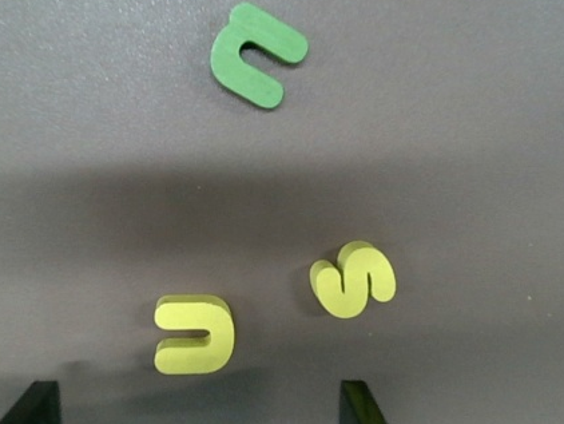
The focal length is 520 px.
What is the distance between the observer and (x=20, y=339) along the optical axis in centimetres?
15.3

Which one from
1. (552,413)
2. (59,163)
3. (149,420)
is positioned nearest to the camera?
(59,163)

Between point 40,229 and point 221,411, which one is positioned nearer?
point 40,229

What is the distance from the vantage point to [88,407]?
0.532ft

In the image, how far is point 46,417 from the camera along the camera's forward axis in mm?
138

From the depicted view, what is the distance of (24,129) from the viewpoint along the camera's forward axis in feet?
0.465

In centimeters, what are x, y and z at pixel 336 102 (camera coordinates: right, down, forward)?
(1.6, -3.3, 15.8)

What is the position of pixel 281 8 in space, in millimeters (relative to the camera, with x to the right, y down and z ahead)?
(0, -59, 150)

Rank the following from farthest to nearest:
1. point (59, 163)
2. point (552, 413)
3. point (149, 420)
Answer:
point (552, 413) → point (149, 420) → point (59, 163)

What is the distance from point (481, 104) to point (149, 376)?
136 millimetres

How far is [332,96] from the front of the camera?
15.8 centimetres

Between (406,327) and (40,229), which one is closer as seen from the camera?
(40,229)

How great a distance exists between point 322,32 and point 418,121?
0.041 meters

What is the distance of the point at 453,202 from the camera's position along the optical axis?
17.2 cm

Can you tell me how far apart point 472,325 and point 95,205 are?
13.1 centimetres

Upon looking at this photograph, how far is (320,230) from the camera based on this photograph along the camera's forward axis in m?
0.166

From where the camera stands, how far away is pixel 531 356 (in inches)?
7.47

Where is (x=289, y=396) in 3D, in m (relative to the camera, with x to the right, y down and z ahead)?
(0.002, 0.062, 0.175)

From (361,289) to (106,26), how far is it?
0.109 metres

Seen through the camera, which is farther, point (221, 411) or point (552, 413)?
point (552, 413)

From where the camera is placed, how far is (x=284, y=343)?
0.171 meters

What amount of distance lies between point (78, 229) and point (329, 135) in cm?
8.1

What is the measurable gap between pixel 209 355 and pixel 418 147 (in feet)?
0.302
